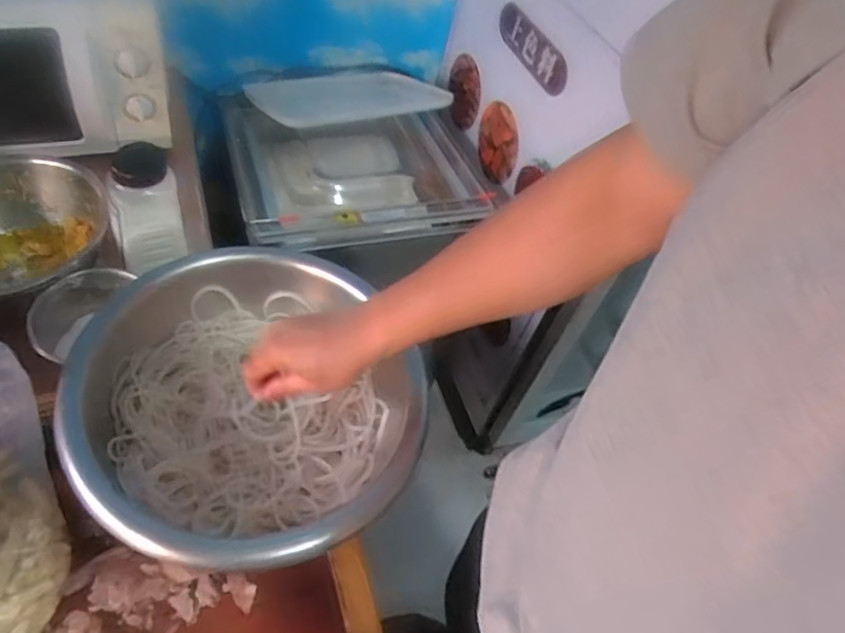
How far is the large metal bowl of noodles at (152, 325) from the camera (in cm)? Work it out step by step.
Opposite edges: (54, 409), (427, 409)
Physical size ≈ 38.8 cm
Apparent size = 427 − 54 = 373 px
Focal length ≈ 620 px
Depth = focal length × physical size ÷ apparent size = 620 × 38.8 ÷ 373 = 64.5 cm
